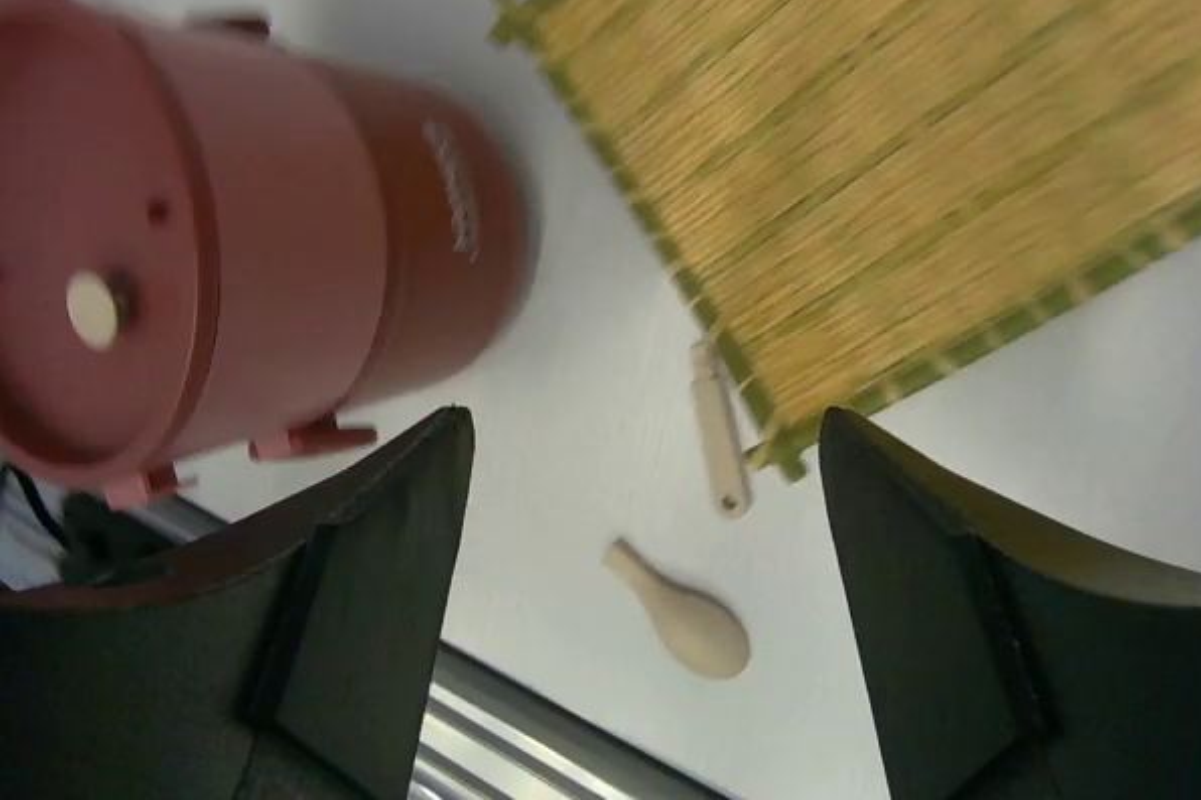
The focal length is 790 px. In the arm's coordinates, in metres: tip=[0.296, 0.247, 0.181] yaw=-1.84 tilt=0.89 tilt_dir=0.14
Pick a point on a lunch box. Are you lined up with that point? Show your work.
Lunch box: at (222, 256)
Spot straight below the gripper: (839, 346)
Offset right in the image ≈ -0.133 m
Offset up in the image ≈ 0.034 m
Image right, in the arm's axes = (cos(yaw), sin(yaw)) = (cos(-1.84), sin(-1.84)) = (-0.266, -0.964)
Image up, in the arm's axes = (-sin(yaw), cos(yaw)) = (0.964, -0.266)
Move = offset right × image right + offset up × image up = -0.133 × (-0.266, -0.964) + 0.034 × (0.964, -0.266) = (0.068, 0.119) m
Goal = tip + move = (0.296, 0.247) + (0.068, 0.119) = (0.364, 0.366) m
Distance to move = √(0.068² + 0.119²) = 0.137 m
Lined up (within 0.02 m)? 0.137 ≥ 0.02, so no
